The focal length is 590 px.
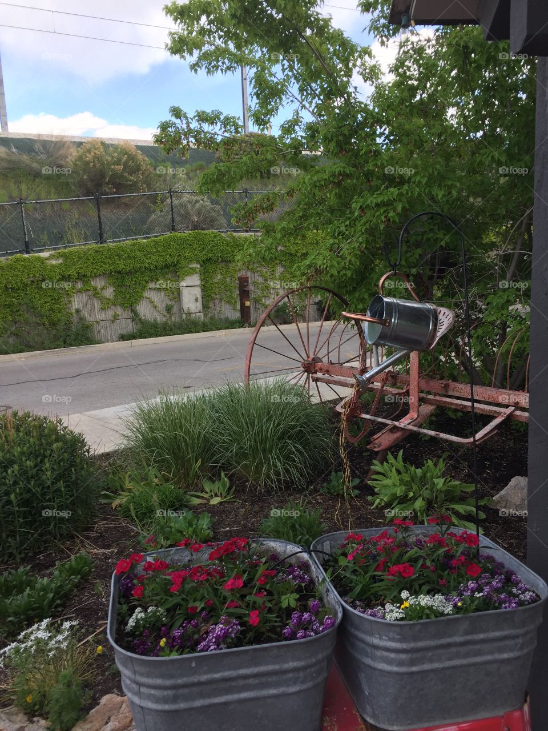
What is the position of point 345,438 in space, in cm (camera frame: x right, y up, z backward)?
(52, -53, -433)

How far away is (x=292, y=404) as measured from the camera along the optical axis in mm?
4586

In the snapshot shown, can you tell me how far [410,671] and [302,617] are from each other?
0.37 meters

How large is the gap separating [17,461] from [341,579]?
2163 mm

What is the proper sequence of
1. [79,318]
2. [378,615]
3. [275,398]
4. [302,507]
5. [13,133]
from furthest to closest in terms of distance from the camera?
[13,133] → [79,318] → [275,398] → [302,507] → [378,615]

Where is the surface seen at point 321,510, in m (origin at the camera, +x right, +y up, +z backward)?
(0.31, -0.94, -3.83)

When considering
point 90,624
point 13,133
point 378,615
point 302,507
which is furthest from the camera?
point 13,133

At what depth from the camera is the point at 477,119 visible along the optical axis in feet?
16.0

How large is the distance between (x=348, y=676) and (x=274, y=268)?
523 inches

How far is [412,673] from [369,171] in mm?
4016

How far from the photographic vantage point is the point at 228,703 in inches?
69.8

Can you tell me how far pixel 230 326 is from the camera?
55.3 feet

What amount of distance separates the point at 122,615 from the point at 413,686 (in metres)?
1.03

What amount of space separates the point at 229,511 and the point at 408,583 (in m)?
1.95

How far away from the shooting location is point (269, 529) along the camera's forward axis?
10.7 ft

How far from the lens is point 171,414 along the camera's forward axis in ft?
14.7

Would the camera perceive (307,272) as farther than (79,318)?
No

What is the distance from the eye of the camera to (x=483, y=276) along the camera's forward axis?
17.2ft

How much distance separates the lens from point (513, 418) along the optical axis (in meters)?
3.94

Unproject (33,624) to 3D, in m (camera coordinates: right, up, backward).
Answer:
(-1.12, -1.21, -2.77)

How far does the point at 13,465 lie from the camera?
351 centimetres

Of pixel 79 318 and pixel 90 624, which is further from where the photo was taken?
pixel 79 318

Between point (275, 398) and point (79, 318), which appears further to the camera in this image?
point (79, 318)
